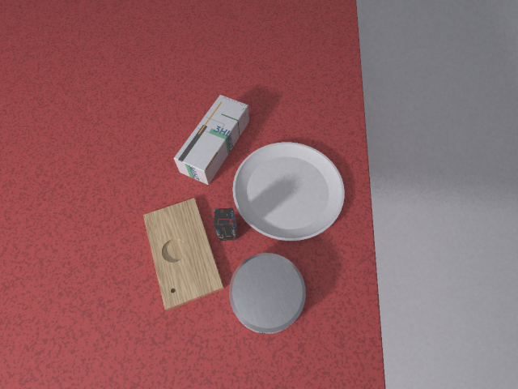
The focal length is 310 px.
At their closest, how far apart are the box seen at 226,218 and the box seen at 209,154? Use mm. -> 65 millimeters
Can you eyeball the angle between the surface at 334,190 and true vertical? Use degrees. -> 61°
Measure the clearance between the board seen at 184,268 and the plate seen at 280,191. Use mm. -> 48 millimeters
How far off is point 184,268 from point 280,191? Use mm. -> 163 millimeters
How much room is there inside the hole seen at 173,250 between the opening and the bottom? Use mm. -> 4 millimeters
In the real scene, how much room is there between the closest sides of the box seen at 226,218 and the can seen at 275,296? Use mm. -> 36 millimeters
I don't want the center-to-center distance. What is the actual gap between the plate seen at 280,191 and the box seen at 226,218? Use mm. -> 11 millimeters
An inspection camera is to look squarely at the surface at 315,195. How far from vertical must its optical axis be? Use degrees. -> 0°
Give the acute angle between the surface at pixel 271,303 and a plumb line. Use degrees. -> 90°
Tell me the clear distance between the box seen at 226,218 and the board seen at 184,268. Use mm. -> 13 millimeters
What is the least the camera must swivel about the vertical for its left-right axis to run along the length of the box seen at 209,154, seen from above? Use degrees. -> 64°
